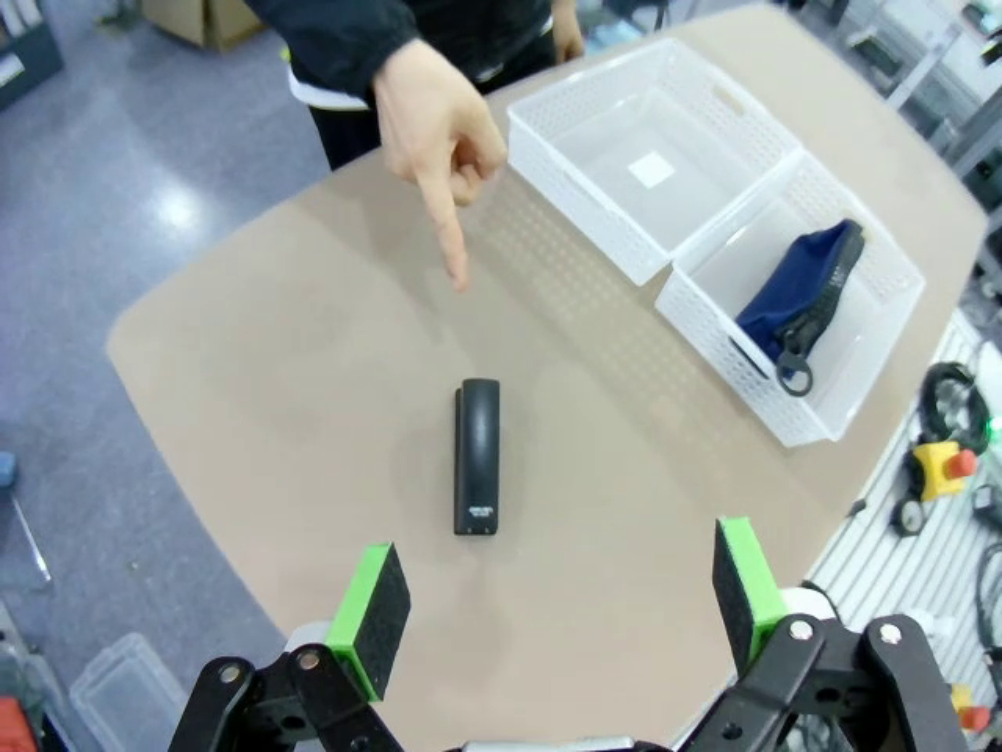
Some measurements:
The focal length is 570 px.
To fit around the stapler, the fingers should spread 3.2 centimeters.
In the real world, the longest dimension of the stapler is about 11.5 centimeters.
